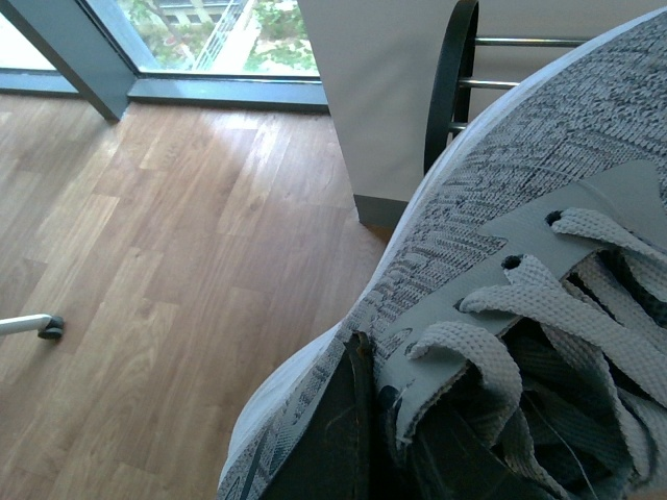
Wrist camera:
Distance from camera: which is greater, the spot at pixel (64,384) or the spot at pixel (395,432)? spot at pixel (64,384)
Determine whether the spot at pixel (26,22) or the spot at pixel (556,134) is closer to the camera. spot at pixel (556,134)
I need to know: is the spot at pixel (463,254) nearer the camera than the spot at pixel (403,401) is? Write 1 for yes and 0 for no. 0
